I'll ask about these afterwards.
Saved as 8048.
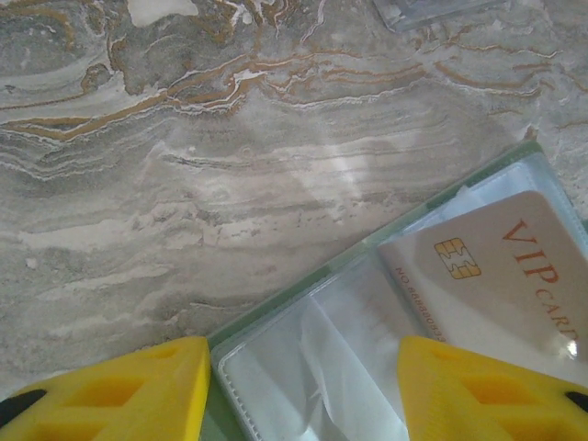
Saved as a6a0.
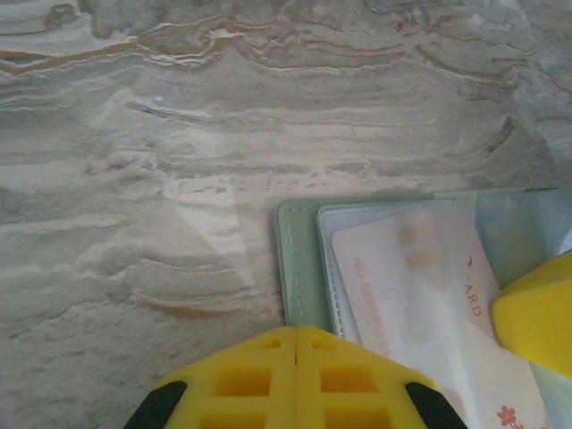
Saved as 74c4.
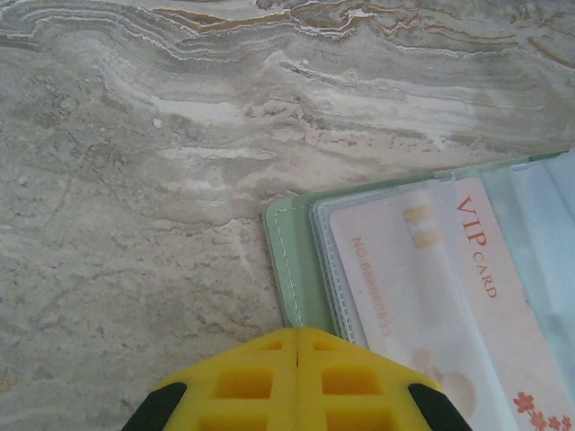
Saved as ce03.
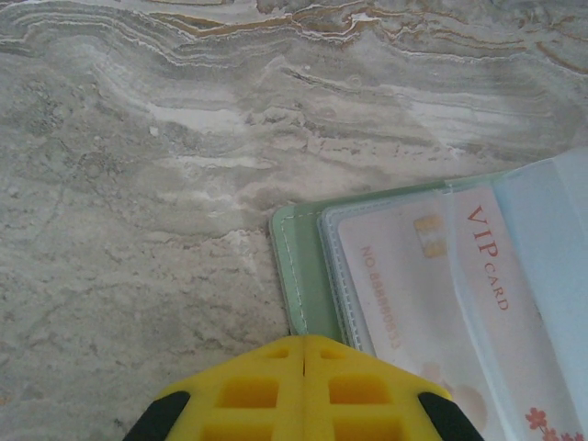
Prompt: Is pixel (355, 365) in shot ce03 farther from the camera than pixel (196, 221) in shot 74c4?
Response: no

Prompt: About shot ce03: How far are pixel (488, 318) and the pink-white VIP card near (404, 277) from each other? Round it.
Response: approx. 3 cm

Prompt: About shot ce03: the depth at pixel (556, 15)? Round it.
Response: approx. 15 cm

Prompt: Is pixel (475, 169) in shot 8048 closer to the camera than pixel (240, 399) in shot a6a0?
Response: no

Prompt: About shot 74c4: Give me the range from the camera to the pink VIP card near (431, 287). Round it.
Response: approx. 10 cm

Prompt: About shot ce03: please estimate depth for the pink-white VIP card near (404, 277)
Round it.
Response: approx. 10 cm

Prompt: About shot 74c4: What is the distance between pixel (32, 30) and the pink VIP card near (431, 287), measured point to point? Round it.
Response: approx. 14 cm

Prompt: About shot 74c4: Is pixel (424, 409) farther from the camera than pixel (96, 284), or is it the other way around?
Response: pixel (96, 284)

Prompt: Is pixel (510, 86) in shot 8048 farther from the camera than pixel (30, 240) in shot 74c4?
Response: yes

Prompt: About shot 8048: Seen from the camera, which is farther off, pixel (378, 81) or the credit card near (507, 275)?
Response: pixel (378, 81)

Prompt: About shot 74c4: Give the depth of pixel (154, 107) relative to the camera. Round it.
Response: approx. 10 cm

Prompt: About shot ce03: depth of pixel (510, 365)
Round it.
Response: approx. 10 cm

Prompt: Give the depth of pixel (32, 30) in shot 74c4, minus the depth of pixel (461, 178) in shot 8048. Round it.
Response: -4 cm

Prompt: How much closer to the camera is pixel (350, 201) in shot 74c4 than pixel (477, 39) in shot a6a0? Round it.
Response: 5 cm

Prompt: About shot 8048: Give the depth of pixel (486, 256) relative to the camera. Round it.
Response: approx. 9 cm

